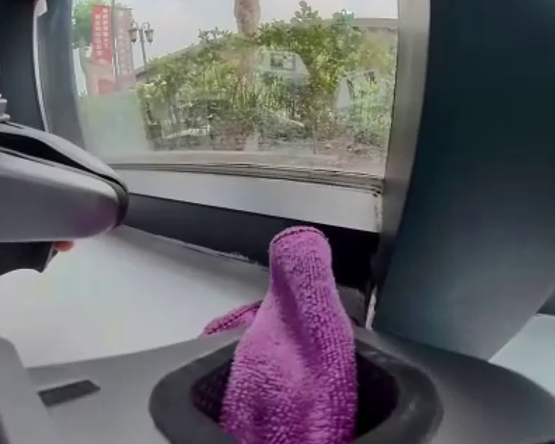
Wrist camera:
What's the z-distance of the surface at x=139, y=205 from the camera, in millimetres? That's 206 mm.
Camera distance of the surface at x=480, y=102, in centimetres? That's 3.4 cm.
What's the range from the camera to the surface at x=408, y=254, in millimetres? 64 mm, roughly.
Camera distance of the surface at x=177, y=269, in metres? Roughly 0.167 m from the viewpoint.
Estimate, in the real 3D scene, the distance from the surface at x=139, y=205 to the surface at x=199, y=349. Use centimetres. Around 18.7 cm, point to point.
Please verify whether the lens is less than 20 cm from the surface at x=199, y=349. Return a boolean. True
